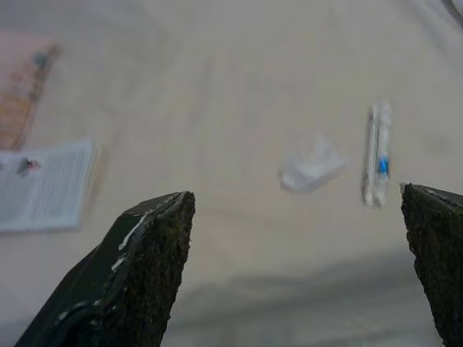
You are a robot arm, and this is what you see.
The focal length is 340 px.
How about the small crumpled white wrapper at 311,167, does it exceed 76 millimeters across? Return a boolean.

False

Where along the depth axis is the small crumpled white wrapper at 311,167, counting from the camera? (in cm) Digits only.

43.0

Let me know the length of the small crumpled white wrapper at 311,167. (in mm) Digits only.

84

